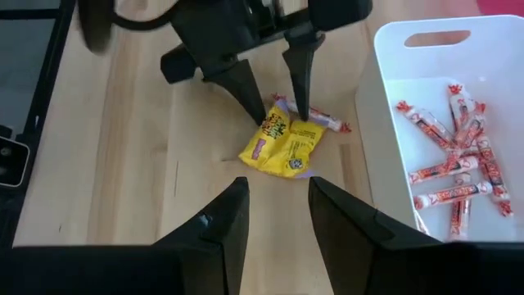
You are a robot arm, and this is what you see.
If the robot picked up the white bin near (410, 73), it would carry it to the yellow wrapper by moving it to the left in the frame.
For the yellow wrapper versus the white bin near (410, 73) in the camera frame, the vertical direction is down.
